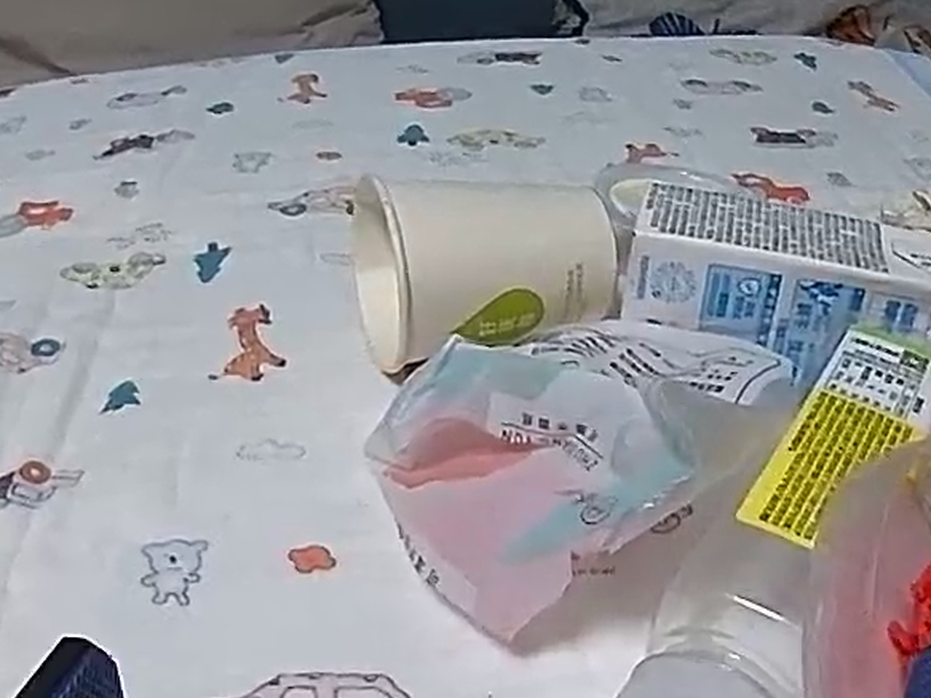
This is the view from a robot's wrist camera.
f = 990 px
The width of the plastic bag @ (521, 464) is 4 inches.
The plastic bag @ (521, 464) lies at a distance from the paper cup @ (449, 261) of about 4 inches.
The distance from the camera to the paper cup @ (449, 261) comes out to 13 inches.
